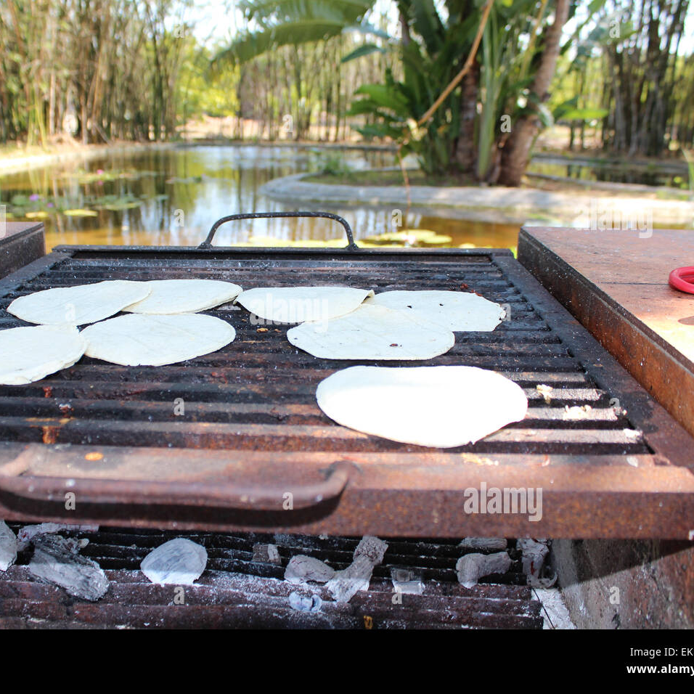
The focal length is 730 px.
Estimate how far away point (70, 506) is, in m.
0.433
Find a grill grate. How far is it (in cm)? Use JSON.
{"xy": [218, 590], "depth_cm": 63.1}
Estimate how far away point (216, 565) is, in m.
0.661
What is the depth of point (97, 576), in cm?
64.7
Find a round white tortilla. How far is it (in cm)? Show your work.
Location: (423, 402)
Endpoints: (316, 398), (527, 408)
Size in pixels = √((527 - 316)² + (408 - 398)²) = 211 px
True size ≈ 14.9 cm
Depth = focal length × true size / size in pixels = 730 × 14.9 / 211 = 51.5 cm
